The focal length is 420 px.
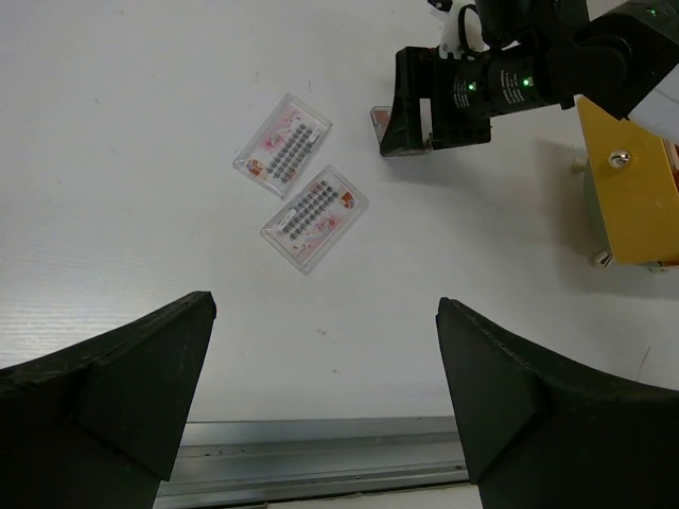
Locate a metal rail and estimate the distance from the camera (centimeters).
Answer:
[318,445], 39.7 centimeters

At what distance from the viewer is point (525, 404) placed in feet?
0.26

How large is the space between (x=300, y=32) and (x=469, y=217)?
12.52 inches

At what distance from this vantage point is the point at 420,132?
43.4cm

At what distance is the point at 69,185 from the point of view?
37.5 centimetres

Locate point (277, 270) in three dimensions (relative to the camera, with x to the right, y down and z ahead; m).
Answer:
(-0.063, 0.013, 0.422)

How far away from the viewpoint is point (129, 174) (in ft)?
1.30

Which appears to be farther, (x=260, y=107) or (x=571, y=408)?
(x=260, y=107)

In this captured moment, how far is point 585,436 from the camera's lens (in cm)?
6.1

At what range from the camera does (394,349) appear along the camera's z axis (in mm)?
445

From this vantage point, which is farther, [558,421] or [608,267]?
[608,267]

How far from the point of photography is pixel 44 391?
6.6cm

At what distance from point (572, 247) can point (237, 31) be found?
528mm

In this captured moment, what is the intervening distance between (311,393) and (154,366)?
1.032ft

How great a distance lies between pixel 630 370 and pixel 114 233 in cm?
66.5

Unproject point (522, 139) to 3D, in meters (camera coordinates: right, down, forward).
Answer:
(0.272, -0.177, 0.616)

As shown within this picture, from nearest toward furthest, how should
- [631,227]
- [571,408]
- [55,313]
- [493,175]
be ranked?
[571,408] → [55,313] → [631,227] → [493,175]

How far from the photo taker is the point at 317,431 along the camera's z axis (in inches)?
15.58
